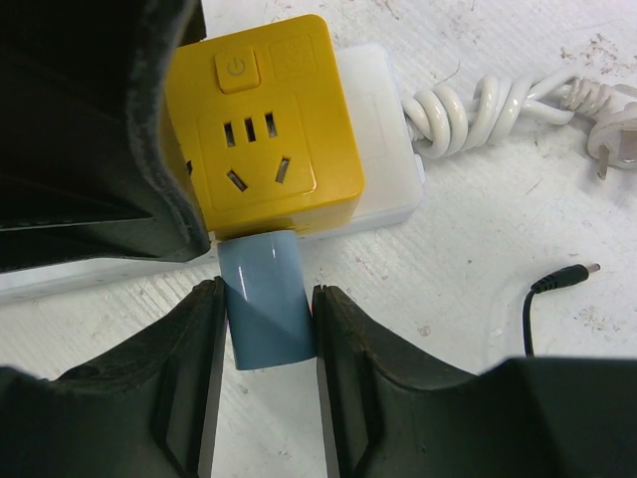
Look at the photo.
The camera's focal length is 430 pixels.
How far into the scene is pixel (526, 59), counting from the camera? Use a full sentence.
By my estimate, pixel (526, 59) is 22.4 centimetres from the camera.

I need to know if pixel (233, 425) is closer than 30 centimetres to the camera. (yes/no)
Yes

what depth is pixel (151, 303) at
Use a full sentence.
From the viewpoint of this photo, pixel (151, 303) is 20.9 centimetres away.

